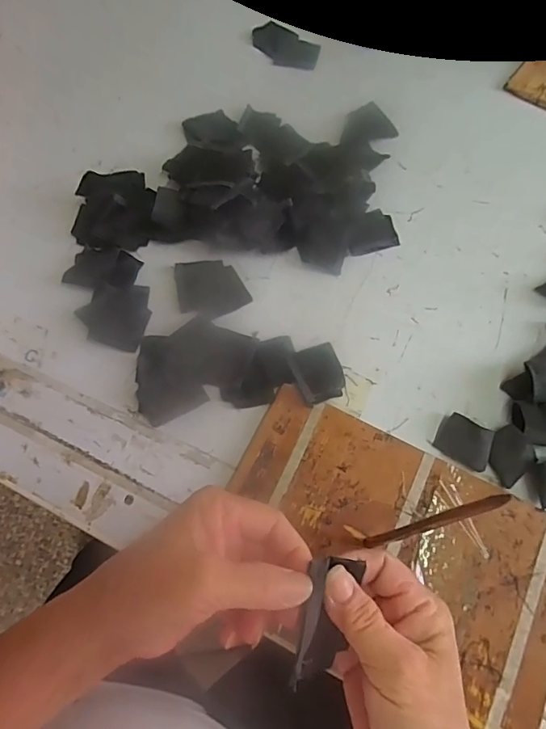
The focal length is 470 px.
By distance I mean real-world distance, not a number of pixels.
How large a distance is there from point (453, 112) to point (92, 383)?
51.5cm

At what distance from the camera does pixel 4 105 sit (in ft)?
1.855

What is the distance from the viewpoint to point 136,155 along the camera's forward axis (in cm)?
53.9

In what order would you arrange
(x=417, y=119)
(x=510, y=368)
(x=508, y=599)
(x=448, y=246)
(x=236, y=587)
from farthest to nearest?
(x=417, y=119), (x=448, y=246), (x=510, y=368), (x=508, y=599), (x=236, y=587)

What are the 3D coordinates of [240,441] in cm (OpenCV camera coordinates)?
(-2.8, 6.7, 41.0)

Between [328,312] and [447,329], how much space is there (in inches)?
4.58

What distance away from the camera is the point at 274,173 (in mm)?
502

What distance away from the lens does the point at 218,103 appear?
0.565 metres

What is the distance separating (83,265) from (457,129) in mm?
454

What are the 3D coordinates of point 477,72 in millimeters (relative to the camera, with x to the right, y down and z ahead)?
(254, -363, 586)

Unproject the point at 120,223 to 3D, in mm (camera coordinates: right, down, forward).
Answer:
(-153, -142, 474)

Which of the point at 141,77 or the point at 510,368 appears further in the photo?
the point at 141,77

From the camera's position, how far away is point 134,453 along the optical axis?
408 millimetres

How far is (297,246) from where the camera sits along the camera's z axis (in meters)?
0.484

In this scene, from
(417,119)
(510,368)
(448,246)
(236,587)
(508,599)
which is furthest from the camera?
(417,119)

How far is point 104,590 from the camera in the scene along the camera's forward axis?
214 mm

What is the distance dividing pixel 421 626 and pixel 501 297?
0.343 metres

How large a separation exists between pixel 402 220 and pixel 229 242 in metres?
0.190

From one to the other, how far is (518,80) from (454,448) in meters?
0.480

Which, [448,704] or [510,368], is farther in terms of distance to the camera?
[510,368]

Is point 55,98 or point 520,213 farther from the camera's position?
point 55,98

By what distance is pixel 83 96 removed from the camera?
0.566 m

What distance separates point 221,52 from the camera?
0.598 metres
